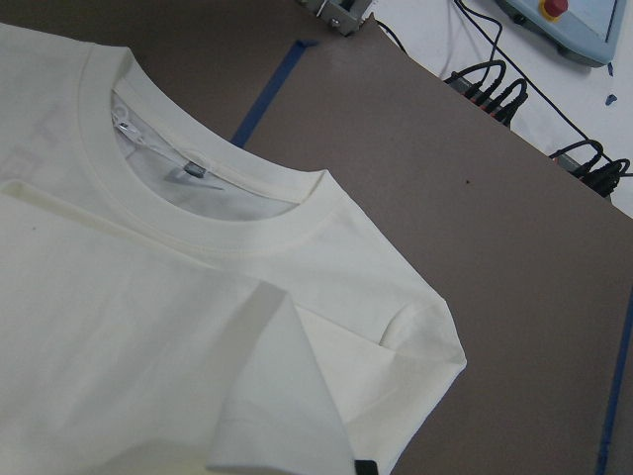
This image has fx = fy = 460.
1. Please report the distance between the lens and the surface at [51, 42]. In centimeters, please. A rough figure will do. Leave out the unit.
30
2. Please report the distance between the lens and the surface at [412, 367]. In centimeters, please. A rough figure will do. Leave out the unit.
34
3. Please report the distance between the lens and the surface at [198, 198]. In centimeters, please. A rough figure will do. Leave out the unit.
31
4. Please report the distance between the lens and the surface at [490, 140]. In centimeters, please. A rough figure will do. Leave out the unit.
43
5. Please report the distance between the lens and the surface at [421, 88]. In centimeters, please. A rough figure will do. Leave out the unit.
41
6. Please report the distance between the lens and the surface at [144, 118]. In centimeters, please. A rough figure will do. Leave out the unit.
31
